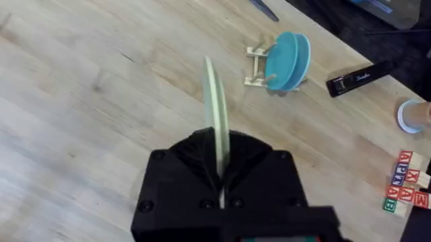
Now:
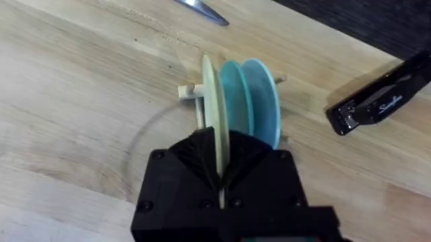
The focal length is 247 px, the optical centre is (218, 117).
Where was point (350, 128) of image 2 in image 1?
[338, 93]
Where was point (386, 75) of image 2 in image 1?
[363, 69]
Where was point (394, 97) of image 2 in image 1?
[365, 74]
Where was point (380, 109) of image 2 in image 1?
[357, 78]
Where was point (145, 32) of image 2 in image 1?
[233, 15]
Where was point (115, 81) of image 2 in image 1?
[212, 38]
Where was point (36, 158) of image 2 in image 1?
[162, 69]
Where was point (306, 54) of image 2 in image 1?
[319, 47]
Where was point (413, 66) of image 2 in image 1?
[378, 65]
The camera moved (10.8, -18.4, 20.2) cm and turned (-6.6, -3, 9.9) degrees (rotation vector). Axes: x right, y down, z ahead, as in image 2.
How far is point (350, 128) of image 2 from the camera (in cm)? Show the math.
In image 1: (338, 93)
Lens distortion: small
Corrected for the turn = (338, 93) rotated by (6.6, 3, -9.9) degrees = (349, 40)
Shift in y = 40 - 128 = -88 px
Pixels from centre = 40 - 117 = -77 px
Depth = (focal length * move down - pixels from centre * move ahead) / shift = (247 * (-18.4) - (-77) * 20.2) / (-88) = (-4544.8 - (-1555.4)) / (-88) = -2989.4 / (-88) = 34.0 cm
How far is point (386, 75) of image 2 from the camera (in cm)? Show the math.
In image 1: (363, 69)
Lens distortion: small
Corrected for the turn = (363, 69) rotated by (6.6, 3, -9.9) degrees = (373, 9)
Shift in y = 9 - 75 = -66 px
Pixels from centre = 9 - 117 = -108 px
Depth = (focal length * move down - pixels from centre * move ahead) / shift = (247 * (-18.4) - (-108) * 20.2) / (-66) = (-4544.8 - (-2181.6)) / (-66) = -2363.2 / (-66) = 35.8 cm
